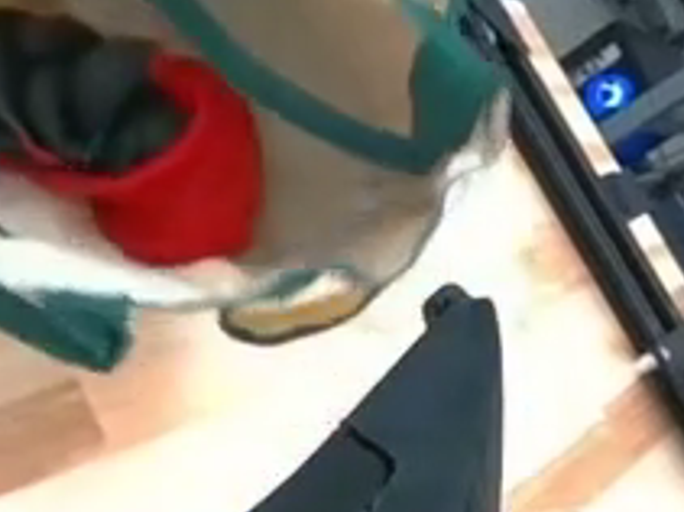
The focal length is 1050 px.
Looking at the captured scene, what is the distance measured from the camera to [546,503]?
576mm

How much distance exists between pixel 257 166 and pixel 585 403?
0.370 meters

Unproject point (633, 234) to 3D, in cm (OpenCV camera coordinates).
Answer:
(23.7, -1.6, 83.2)

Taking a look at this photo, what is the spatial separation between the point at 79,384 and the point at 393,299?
21.0 cm

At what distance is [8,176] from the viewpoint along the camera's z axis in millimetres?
346

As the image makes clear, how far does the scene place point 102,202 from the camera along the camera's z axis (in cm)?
35.7

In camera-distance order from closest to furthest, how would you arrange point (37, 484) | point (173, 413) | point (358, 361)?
1. point (37, 484)
2. point (173, 413)
3. point (358, 361)

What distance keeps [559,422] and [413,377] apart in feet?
1.839

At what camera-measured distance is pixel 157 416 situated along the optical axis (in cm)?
42.0

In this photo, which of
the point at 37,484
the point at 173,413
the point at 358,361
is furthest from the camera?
the point at 358,361

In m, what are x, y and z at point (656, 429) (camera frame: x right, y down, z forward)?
(0.220, 0.122, 0.719)

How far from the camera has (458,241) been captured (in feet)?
2.162

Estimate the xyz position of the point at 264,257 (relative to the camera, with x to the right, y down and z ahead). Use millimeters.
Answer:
(-25, 0, 371)

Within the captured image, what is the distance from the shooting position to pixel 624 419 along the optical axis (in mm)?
689

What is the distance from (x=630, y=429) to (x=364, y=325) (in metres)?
0.247

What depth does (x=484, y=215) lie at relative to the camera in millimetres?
701

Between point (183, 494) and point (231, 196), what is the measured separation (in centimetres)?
11.8

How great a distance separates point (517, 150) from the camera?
0.800m

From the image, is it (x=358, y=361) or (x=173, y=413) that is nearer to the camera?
(x=173, y=413)

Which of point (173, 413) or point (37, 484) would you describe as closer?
point (37, 484)

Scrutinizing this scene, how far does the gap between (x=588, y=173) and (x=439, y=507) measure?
0.794 meters

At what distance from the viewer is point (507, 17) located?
0.871 metres

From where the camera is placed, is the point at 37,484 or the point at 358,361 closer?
the point at 37,484
